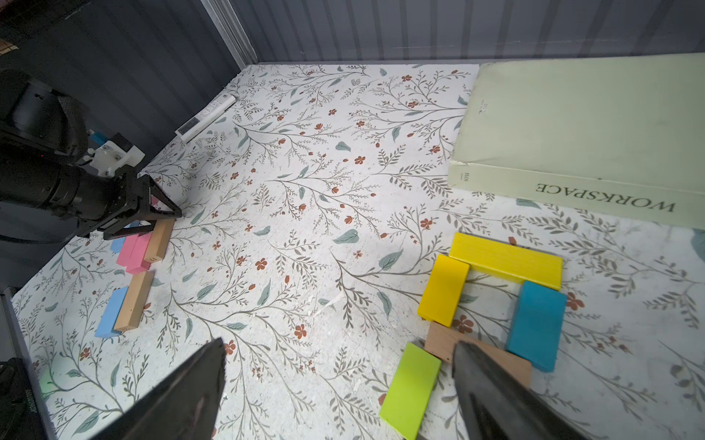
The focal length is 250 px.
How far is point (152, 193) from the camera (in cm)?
36.3
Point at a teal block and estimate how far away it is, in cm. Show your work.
Pixel: (538, 323)
Edges: (528, 360), (548, 288)
Apparent size = sqrt((548 - 528)**2 + (360 - 288)**2) = 75 px
Actual size ~ 5.8 cm
Distance from the camera = focal length * actual size / apparent size = 250 * 5.8 / 75 = 19.3 cm
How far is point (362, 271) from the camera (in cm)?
28.4
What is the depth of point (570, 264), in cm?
22.7
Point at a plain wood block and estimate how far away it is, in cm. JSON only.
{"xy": [438, 341], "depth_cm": 21.4}
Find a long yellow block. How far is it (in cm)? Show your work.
Pixel: (508, 262)
Edges: (503, 278), (511, 245)
Apparent size = sqrt((511 - 503)**2 + (278 - 245)**2) = 34 px
Actual size ~ 3.1 cm
Distance from the camera = focal length * actual size / apparent size = 250 * 3.1 / 34 = 22.8 cm
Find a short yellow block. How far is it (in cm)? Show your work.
Pixel: (444, 289)
Edges: (433, 321), (454, 259)
Apparent size = sqrt((454 - 433)**2 + (321 - 259)**2) = 65 px
Actual size ~ 6.0 cm
Distance from the camera = focal length * actual size / apparent size = 250 * 6.0 / 65 = 23.1 cm
